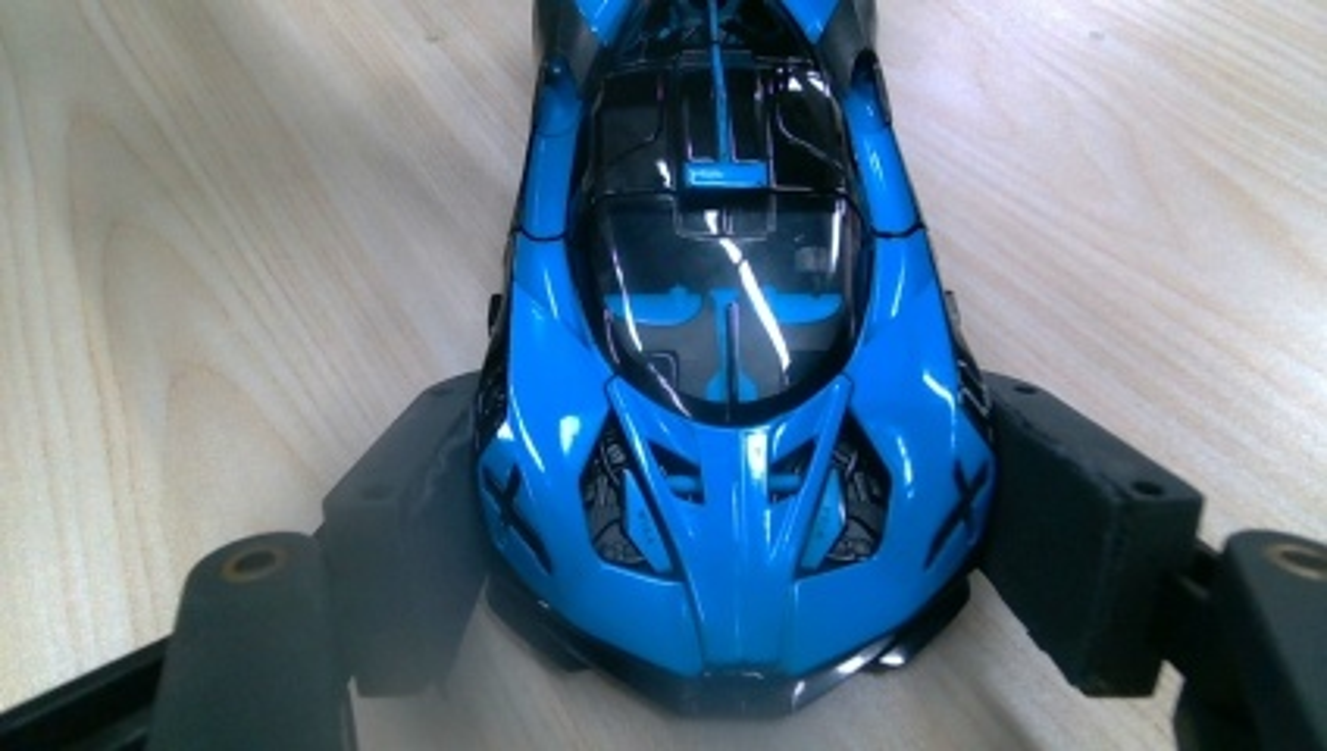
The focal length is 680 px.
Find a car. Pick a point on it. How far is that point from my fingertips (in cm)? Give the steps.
Where the fingertips would meet: pixel (716, 414), depth: about 11.2 cm
Car: pixel (733, 458), depth: about 8.5 cm
Ahead = object depth - fingertip depth = 8.5 - 11.2 = -2.7 cm
Right of the fingertips: about 0.0 cm
Down from the fingertips: about 0.4 cm
Total distance = sqrt(ahead^2 + right^2 + down^2) = sqrt((-2.7)^2 + 0.0^2 + 0.4^2) = 2.7 cm
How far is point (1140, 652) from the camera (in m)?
0.063
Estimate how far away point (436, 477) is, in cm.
6.7
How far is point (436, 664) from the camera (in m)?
0.067
